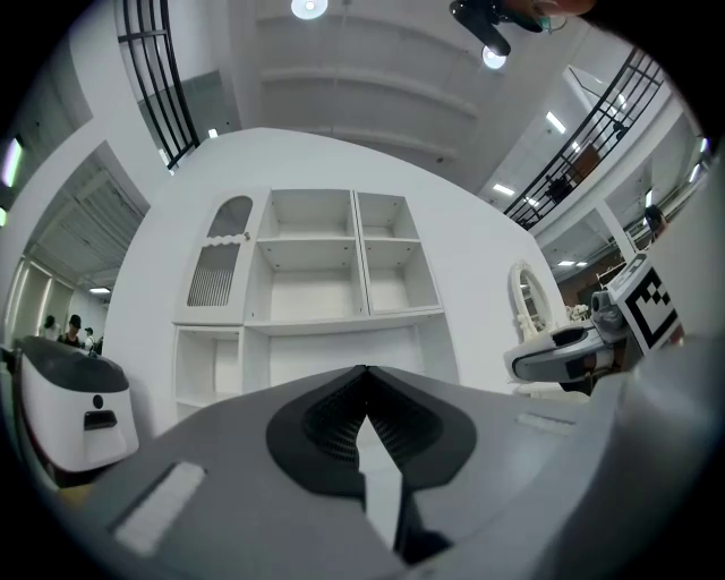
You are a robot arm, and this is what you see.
* **camera range to the spot at pixel (373, 143):** 339.5 cm
* **true distance the spot at pixel (373, 143) to the spot at pixel (476, 266):** 410.3 cm
* **depth at the spot at pixel (218, 334):** 48.9 cm
